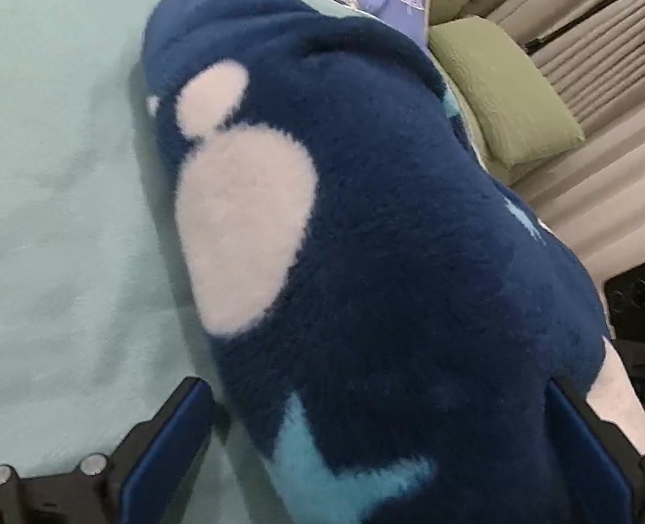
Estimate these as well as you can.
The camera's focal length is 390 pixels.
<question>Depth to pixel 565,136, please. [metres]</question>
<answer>From where the picture was taken, pixel 565,136 is about 0.84 m away.</answer>
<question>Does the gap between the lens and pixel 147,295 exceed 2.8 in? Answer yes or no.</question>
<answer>yes</answer>
